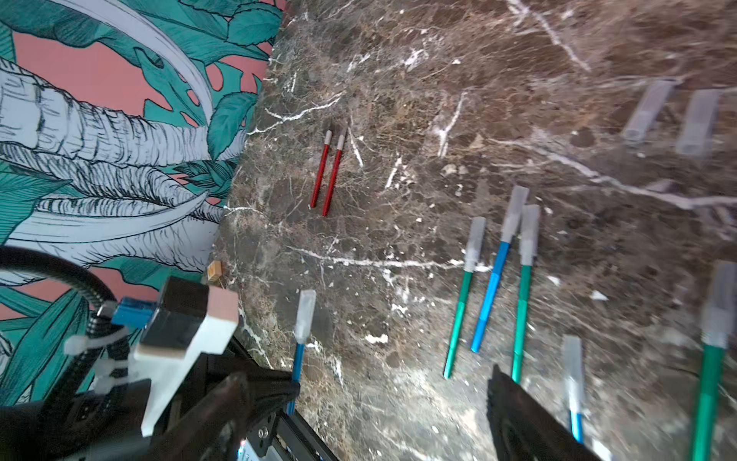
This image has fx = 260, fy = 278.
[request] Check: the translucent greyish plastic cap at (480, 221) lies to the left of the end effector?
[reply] no
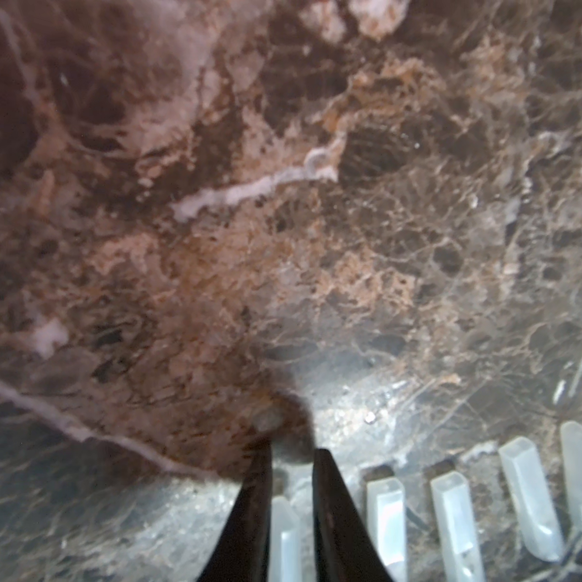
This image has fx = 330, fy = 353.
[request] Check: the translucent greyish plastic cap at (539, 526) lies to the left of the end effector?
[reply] no
